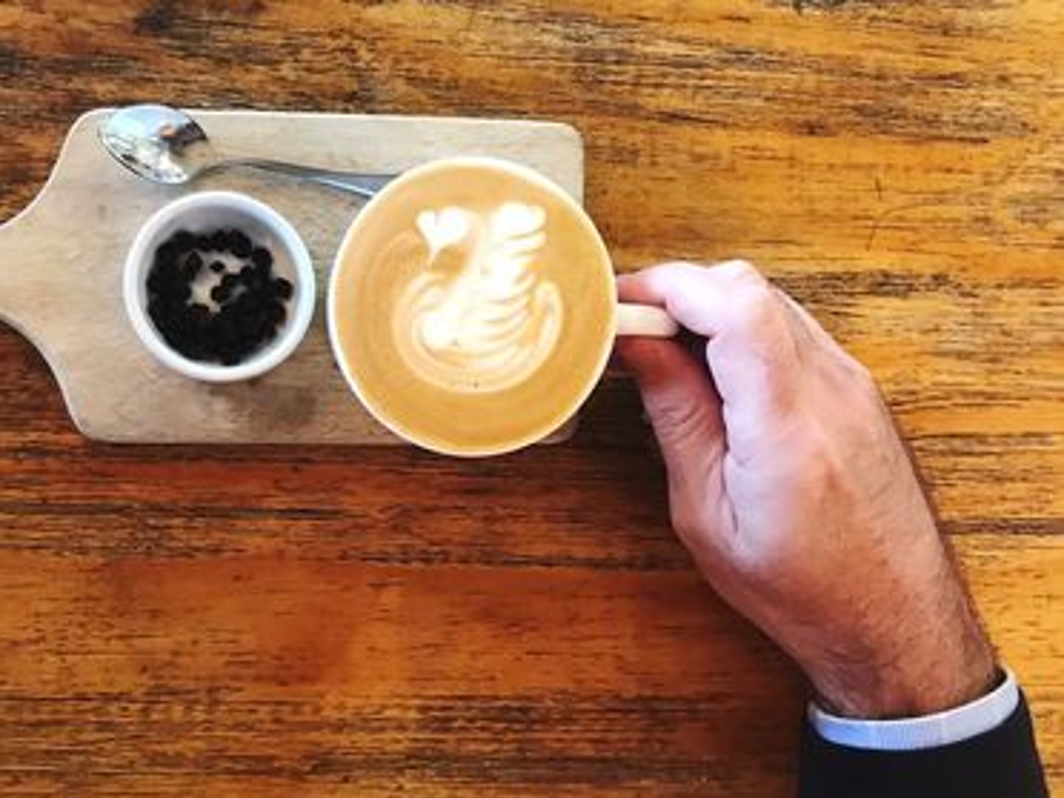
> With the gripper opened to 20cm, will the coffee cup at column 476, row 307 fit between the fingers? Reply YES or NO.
YES
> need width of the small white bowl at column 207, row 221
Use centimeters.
roughly 7.0cm
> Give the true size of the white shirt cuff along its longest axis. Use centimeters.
roughly 7.0cm
